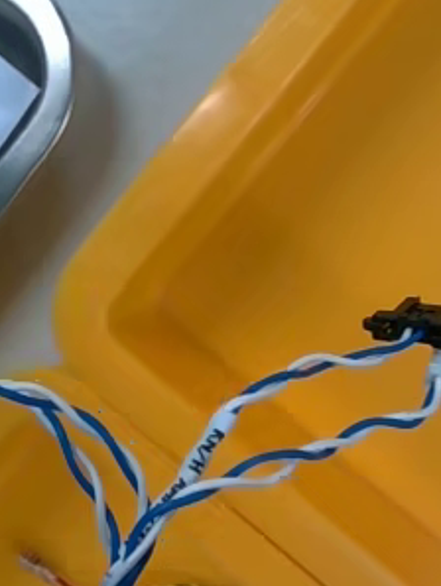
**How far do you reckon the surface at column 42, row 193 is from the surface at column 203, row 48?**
About 7.8 cm.

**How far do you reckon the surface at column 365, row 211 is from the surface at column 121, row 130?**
About 9.0 cm.

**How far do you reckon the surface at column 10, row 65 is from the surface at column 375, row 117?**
About 13.0 cm.

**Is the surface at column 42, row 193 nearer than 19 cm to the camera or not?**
No.

